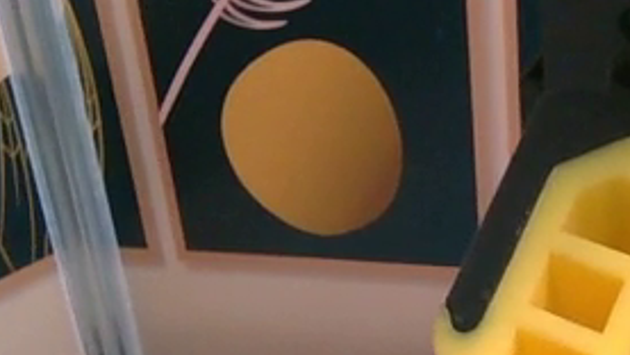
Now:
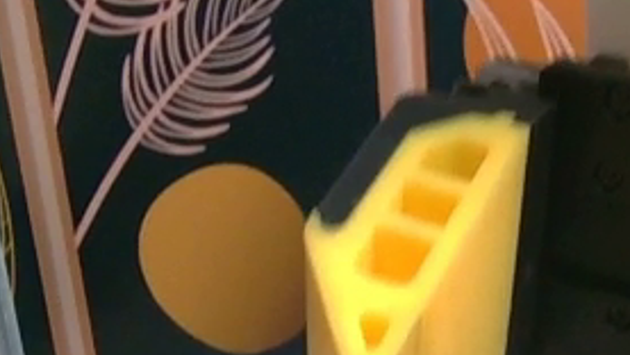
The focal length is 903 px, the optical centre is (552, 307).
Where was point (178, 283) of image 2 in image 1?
[262, 163]
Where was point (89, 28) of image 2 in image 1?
out of view
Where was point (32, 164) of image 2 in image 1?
[116, 39]
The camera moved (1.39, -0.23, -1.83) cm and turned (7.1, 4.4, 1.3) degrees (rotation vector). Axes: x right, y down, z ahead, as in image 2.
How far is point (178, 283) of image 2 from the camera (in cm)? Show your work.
Match in image 1: (262, 163)
Lens distortion: small
Corrected for the turn = (262, 163) rotated by (-7.1, -4.4, -1.3) degrees = (185, 281)
Parallax in x = 185 - 178 = 7 px, too small to triangulate
Depth by eye ≈ 84.4 cm
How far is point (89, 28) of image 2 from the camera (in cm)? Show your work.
Match in image 1: out of view, so can't triangulate
Depth by eye ≈ 78.2 cm
